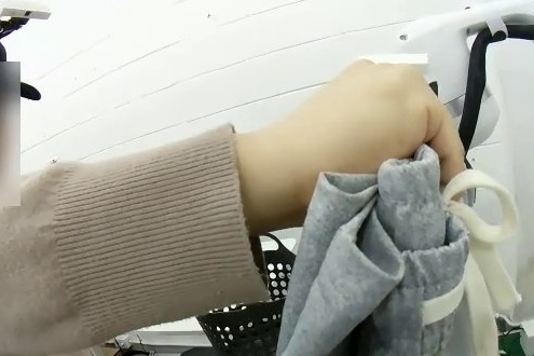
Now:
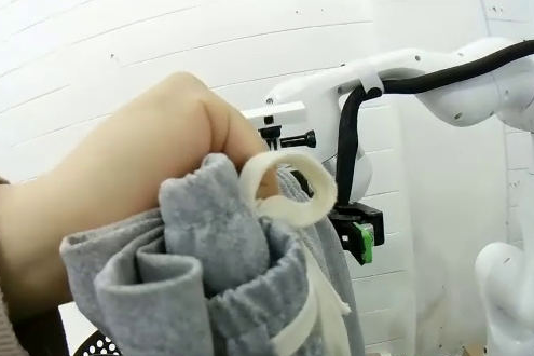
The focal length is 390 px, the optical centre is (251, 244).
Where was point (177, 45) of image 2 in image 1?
[272, 2]
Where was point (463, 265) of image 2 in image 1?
out of view
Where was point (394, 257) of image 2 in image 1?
[496, 209]
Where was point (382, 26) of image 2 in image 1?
out of view
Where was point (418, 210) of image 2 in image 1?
[519, 163]
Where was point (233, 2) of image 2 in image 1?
out of view
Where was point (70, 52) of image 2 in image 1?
[165, 15]
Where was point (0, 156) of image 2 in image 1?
[104, 119]
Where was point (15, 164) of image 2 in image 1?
[120, 125]
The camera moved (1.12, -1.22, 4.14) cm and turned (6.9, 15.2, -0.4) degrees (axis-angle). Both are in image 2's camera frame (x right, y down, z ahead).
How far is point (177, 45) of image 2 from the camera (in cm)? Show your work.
In image 1: (272, 2)
Lens distortion: too large to triangulate
Estimated depth ≈ 151.1 cm
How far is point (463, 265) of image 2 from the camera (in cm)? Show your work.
In image 1: out of view, so can't triangulate
Estimated depth ≈ 168.2 cm
